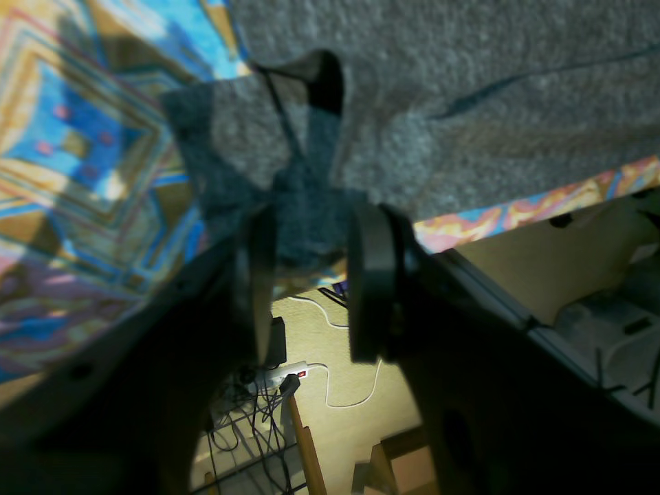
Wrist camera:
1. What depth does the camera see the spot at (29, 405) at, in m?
It's about 0.052 meters away.
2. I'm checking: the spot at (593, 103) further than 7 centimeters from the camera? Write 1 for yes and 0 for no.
1
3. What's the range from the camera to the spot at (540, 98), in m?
Looks like 0.150 meters.
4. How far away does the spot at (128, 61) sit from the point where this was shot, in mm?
Depth: 117 millimeters.
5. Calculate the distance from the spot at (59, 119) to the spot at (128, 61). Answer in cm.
Estimated: 2.9 centimeters.
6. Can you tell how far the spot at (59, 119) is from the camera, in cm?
Maybe 11.8 centimeters.
